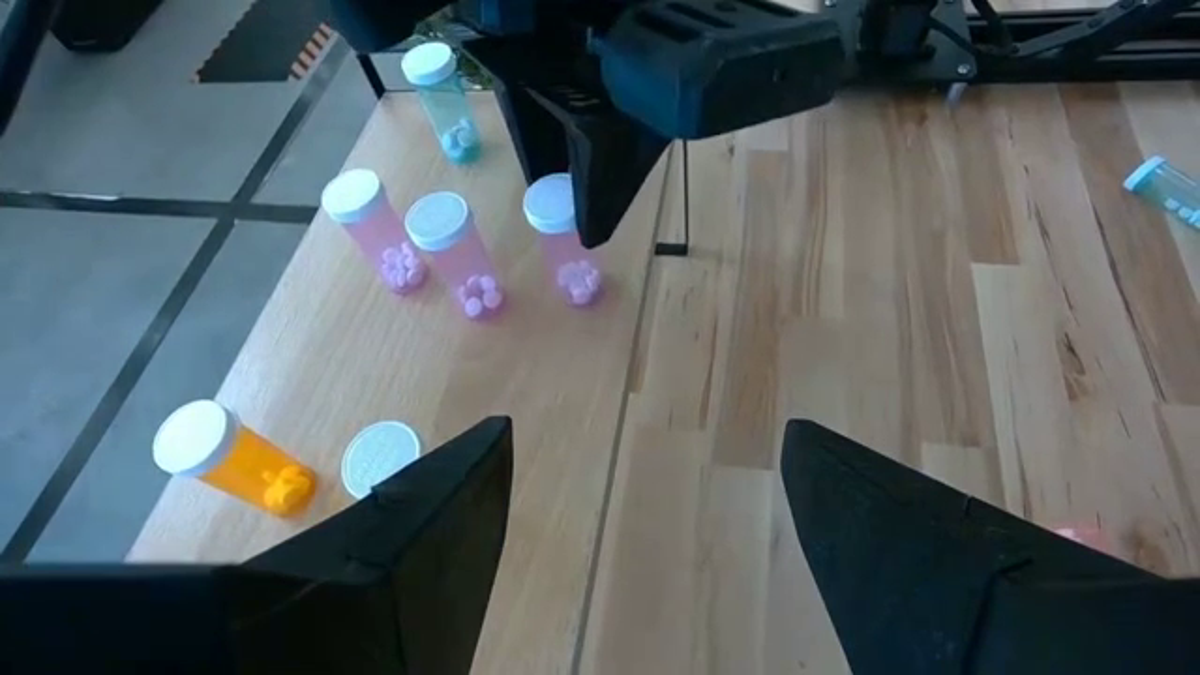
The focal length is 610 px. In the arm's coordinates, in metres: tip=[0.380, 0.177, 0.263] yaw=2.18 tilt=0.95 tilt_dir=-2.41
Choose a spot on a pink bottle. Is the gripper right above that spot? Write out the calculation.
Pink bottle: at (357, 205)
Where the gripper would land: (707, 651)
Offset right in the image: about -0.130 m
Offset up in the image: about 0.149 m
Image right, in the arm's axes = (cos(yaw), sin(yaw)) = (cos(2.18), sin(2.18)) = (-0.572, 0.820)
Image up, in the arm's axes = (-sin(yaw), cos(yaw)) = (-0.820, -0.572)
Move = offset right * image right + offset up * image up = -0.130 * (-0.572, 0.820) + 0.149 * (-0.820, -0.572) = (-0.048, -0.192) m
New position = tip + move = (0.380, 0.177) + (-0.048, -0.192) = (0.332, -0.015) m
Length of the move = sqrt((-0.048)^2 + (-0.192)^2) = 0.198 m
Lined up (within 0.02 m)? 0.198 >= 0.02, so no
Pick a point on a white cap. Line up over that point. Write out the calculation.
White cap: at (385, 447)
Where the gripper would land: (707, 651)
Offset right in the image: about -0.092 m
Offset up in the image: about 0.035 m
Image right, in the arm's axes = (cos(yaw), sin(yaw)) = (cos(2.18), sin(2.18)) = (-0.572, 0.820)
Image up, in the arm's axes = (-sin(yaw), cos(yaw)) = (-0.820, -0.572)
Move = offset right * image right + offset up * image up = -0.092 * (-0.572, 0.820) + 0.035 * (-0.820, -0.572) = (0.024, -0.095) m
New position = tip + move = (0.380, 0.177) + (0.024, -0.095) = (0.404, 0.082) m
Length of the move = sqrt(0.024^2 + (-0.095)^2) = 0.098 m
Already lined up (within 0.02 m)? 0.098 >= 0.02, so no
